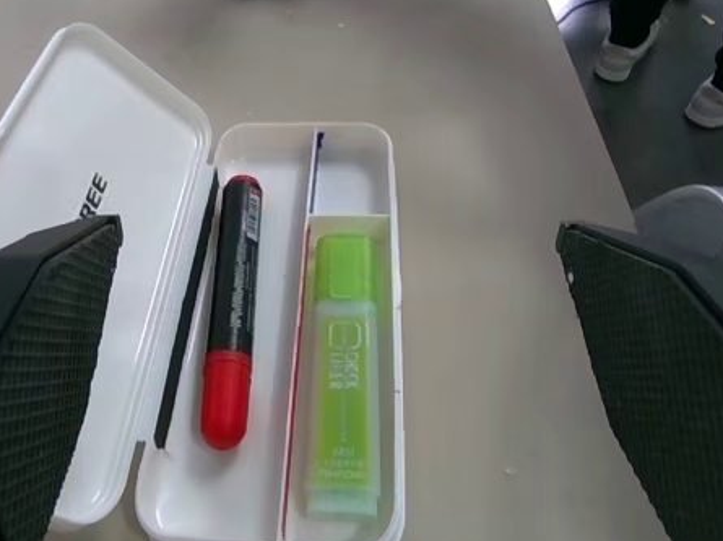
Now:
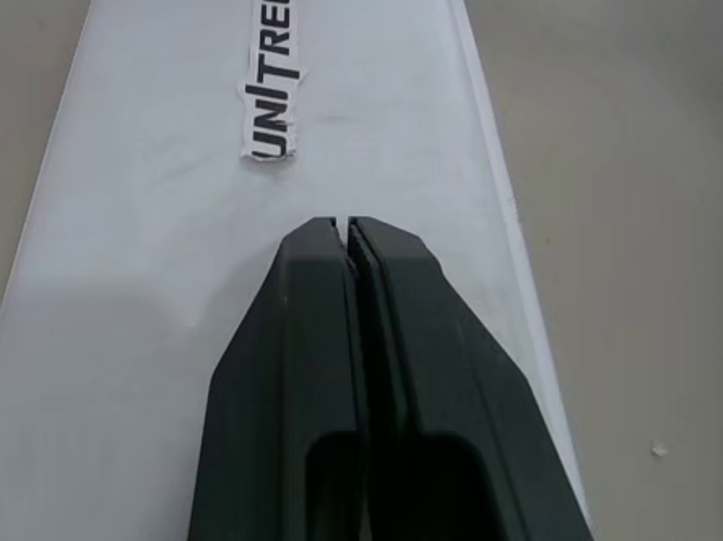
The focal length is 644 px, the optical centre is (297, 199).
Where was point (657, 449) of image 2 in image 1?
[508, 470]
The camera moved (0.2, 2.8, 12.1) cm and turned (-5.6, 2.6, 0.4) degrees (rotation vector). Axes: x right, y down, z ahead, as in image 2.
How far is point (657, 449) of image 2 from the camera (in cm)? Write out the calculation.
Match in image 1: (508, 470)
Lens distortion: small
With the camera's turn undone = (508, 470) rotated by (5.6, -2.6, -0.4) degrees = (471, 394)
Disparity in x = 471 − 657 = -186 px
Pixels from centre = 471 − 297 = 174 px
Depth = (focal length × move right − pixels from centre × move ahead) ÷ disparity = (644 × 0.2 − 174 × 12.1) ÷ (-186) = (128.8 − 2105.4) ÷ (-186) = -1976.6 ÷ (-186) = 10.6 cm
